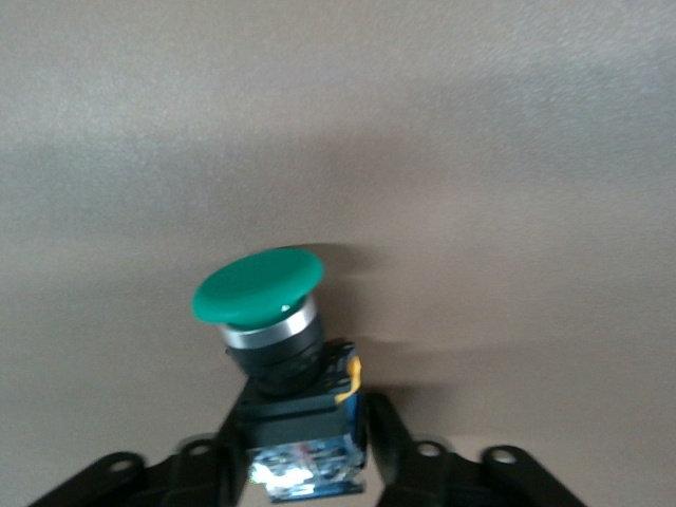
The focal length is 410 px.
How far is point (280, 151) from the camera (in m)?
0.123
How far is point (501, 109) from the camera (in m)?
0.114
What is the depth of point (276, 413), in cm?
12.0
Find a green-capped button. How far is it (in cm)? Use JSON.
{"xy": [251, 293], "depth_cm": 11.3}
